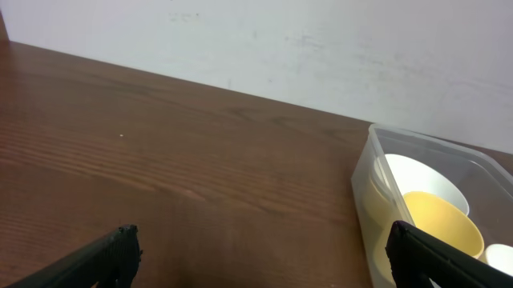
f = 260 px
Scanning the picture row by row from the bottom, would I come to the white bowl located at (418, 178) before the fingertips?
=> no
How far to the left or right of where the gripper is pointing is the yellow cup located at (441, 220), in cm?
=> 18.9 right
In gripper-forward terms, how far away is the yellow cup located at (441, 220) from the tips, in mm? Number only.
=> 134
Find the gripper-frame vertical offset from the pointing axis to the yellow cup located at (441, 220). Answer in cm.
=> 11.5 down
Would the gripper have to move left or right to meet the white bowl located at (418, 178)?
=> right
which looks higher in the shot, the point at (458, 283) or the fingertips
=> the fingertips
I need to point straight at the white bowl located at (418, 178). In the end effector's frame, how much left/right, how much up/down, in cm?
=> 23.0 right; 13.6 down
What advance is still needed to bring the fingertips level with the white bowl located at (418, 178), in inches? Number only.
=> 9.5
